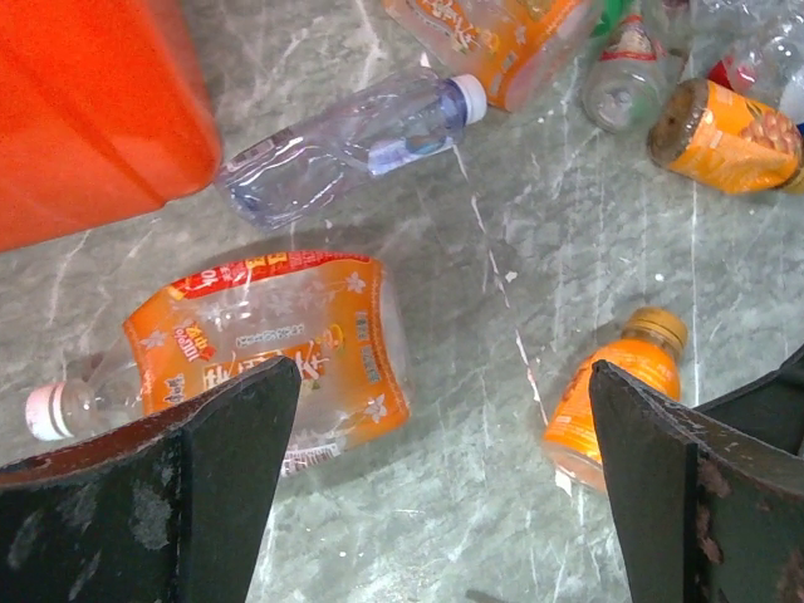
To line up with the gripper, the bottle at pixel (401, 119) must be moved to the right in this image.
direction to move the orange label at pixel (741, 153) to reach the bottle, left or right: left
